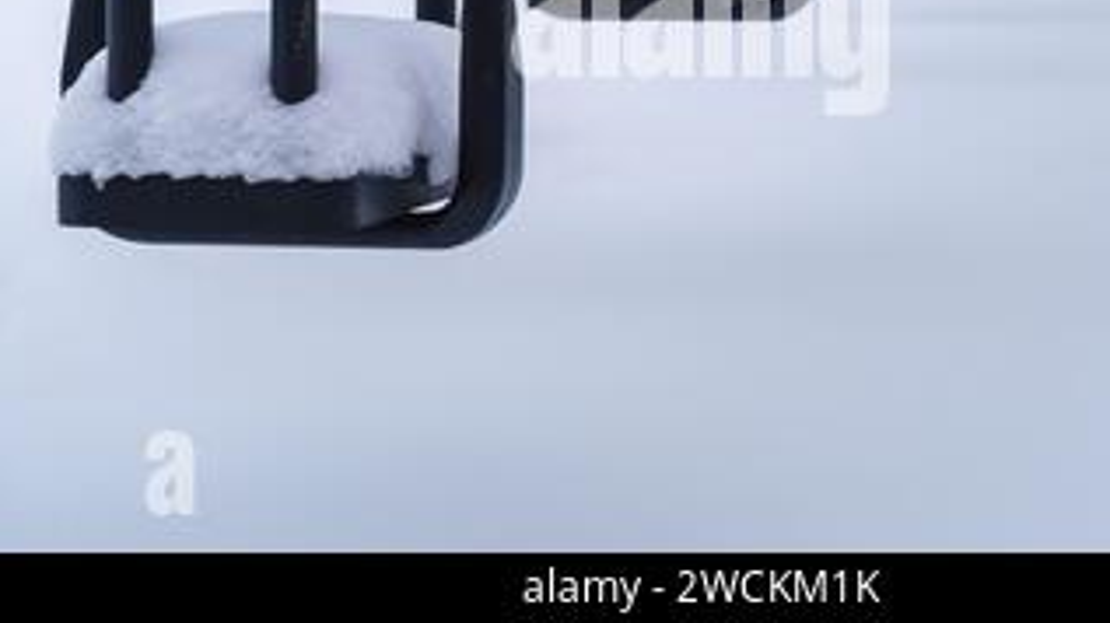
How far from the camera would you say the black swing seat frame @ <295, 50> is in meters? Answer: 2.79 metres.
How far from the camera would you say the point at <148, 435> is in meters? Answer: 2.97 metres.
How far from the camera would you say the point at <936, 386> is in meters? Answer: 3.12 metres.
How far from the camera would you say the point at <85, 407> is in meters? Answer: 3.07 metres.
